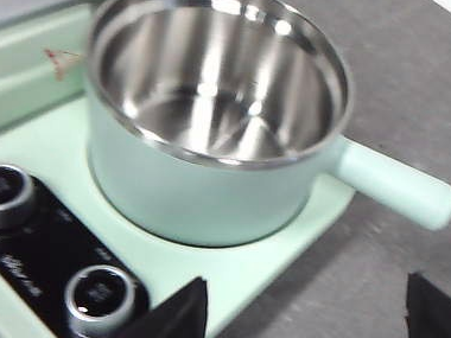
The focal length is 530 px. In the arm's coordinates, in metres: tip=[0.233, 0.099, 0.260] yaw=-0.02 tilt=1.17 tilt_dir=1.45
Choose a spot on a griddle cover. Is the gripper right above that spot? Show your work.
Griddle cover: pixel (63, 61)
Spot straight below the gripper: below the picture
Error right in the picture ≈ -0.132 m
Error up in the picture ≈ 0.228 m
Picture right, in the arm's axes = (cos(yaw), sin(yaw)) = (cos(-0.02), sin(-0.02)) = (1.000, -0.020)
Picture up, in the arm's axes = (-sin(yaw), cos(yaw)) = (0.020, 1.000)
Move = error right × picture right + error up × picture up = -0.132 × (1.000, -0.020) + 0.228 × (0.020, 1.000) = (-0.127, 0.231) m
Target = tip + move = (0.233, 0.099) + (-0.127, 0.231) = (0.106, 0.330) m
Length of the move = √((-0.127)² + 0.231²) = 0.264 m
Lined up (within 0.02 m)? 0.264 ≥ 0.02, so no
